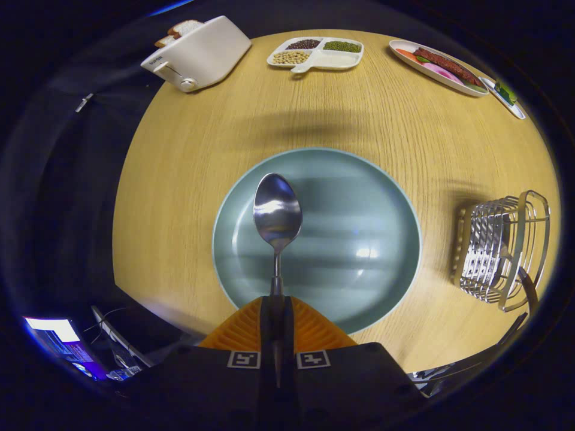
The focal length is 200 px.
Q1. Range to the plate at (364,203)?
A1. 17.9 cm

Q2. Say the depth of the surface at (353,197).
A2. 18.3 cm

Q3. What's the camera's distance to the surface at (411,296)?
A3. 15.6 cm

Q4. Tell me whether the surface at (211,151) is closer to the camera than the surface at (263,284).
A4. no

